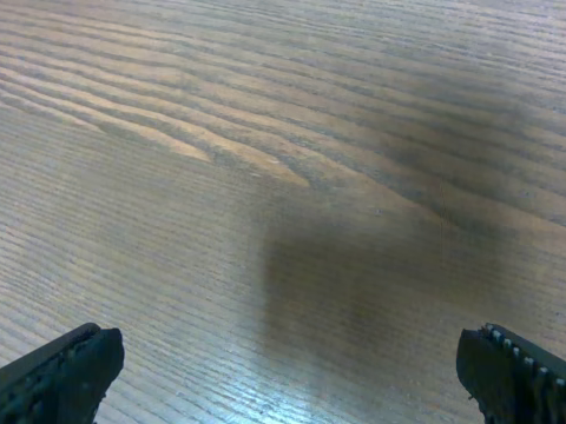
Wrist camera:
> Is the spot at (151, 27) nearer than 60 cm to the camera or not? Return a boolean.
True
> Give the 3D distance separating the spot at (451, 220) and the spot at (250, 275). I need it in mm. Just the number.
105
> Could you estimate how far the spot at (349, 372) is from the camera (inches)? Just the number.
6.9
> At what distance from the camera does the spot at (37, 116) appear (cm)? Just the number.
25.5
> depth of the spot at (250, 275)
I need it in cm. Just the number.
19.7
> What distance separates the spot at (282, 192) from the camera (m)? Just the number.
0.209
